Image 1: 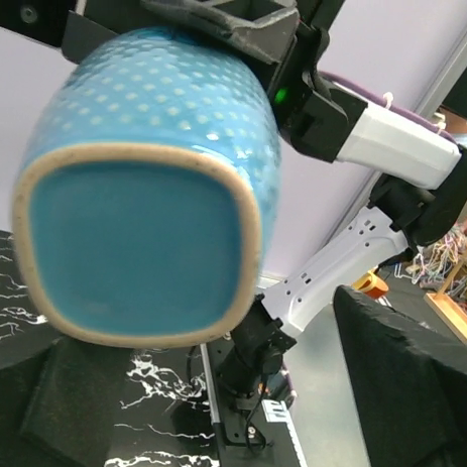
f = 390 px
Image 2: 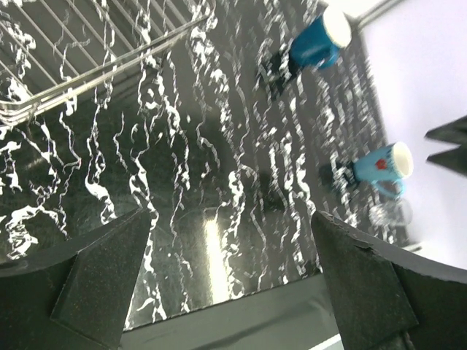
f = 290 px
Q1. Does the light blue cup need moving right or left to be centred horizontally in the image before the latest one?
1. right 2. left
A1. 1

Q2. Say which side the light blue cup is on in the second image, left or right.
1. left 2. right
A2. 2

